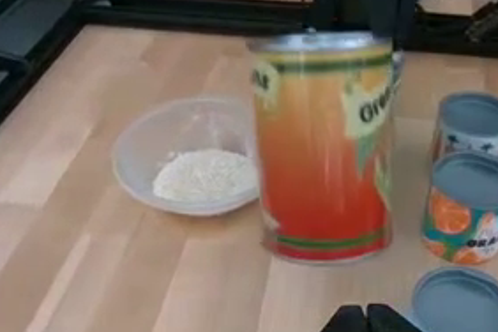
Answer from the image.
Roughly how long would you say the can near (324, 71) is?
[A] 11 centimeters
[B] 5 centimeters
[C] 23 centimeters
[D] 50 centimeters
Answer:
A
width check, the can near (324, 71) vs 10 centimeters: is it wider
[A] No
[B] Yes
Answer:
A
For this image, determine the depth of the can near (324, 71).
[A] 12 centimeters
[B] 24 centimeters
Answer:
B
